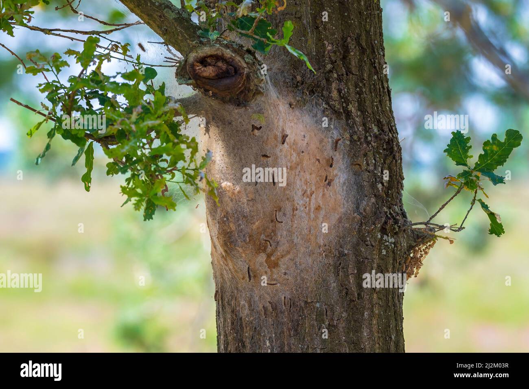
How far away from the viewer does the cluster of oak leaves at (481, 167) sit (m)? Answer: 1.56 metres
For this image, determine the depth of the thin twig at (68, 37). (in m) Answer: 1.49 metres
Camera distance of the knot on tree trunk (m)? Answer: 1.35 metres
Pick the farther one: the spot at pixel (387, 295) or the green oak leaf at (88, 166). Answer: The spot at pixel (387, 295)
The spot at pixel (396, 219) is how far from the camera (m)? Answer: 1.59 metres
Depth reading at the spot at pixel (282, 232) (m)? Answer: 1.51 metres
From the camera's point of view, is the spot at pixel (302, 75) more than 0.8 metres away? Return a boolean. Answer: True
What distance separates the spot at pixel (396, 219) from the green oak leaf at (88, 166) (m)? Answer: 0.63 metres
